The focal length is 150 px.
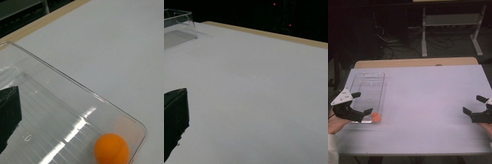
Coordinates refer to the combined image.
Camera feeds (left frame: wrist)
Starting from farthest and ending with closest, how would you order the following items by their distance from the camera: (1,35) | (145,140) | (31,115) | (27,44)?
(1,35)
(27,44)
(31,115)
(145,140)

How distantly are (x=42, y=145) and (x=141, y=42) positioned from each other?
0.311 meters

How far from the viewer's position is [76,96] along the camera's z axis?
26.7 cm

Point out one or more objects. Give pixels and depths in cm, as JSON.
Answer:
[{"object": "ball", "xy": [112, 149], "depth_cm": 16.2}, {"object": "tray", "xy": [48, 76], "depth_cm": 30.6}]

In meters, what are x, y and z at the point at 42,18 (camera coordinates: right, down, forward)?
(-0.144, -0.228, 0.532)

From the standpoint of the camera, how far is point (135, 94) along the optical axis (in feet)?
0.851

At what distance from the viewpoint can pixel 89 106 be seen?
250 millimetres

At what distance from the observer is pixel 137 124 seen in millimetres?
221

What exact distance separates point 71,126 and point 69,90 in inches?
2.81

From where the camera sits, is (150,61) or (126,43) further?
(126,43)

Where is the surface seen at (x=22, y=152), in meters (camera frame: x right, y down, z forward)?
(-0.085, 0.099, 0.208)

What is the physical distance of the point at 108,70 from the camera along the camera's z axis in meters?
0.306

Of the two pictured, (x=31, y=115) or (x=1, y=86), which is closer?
(x=31, y=115)

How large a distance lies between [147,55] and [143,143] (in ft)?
0.643

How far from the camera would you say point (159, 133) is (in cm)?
21.2

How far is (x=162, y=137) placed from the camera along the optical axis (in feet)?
0.684

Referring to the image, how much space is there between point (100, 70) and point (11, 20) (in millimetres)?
2228

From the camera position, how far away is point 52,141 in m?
0.214
